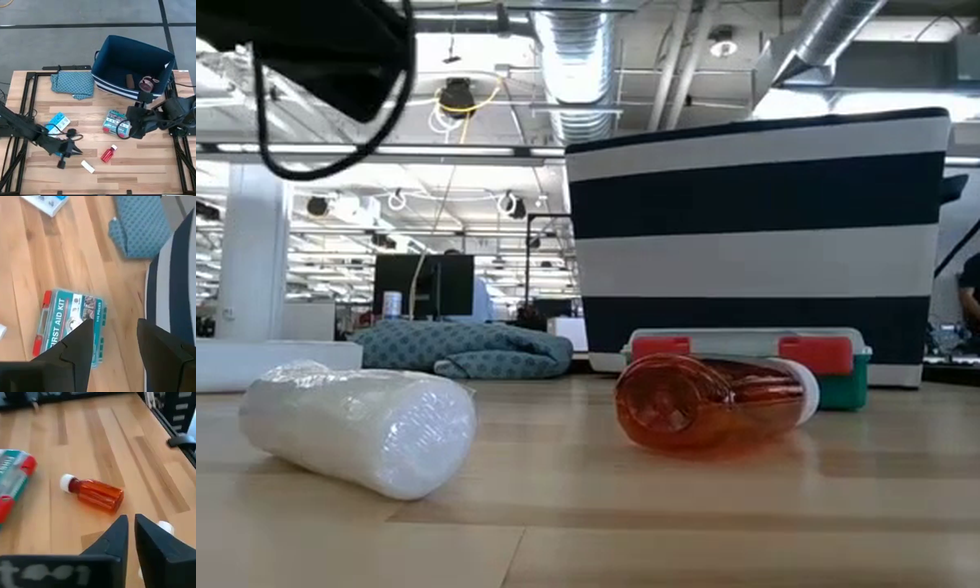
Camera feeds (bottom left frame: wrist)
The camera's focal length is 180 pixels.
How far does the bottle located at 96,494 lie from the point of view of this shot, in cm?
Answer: The bottle located at 96,494 sits about 27.8 centimeters away.
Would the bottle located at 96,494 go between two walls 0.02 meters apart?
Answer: Nope
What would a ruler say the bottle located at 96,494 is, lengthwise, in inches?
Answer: Around 4.2 inches long.
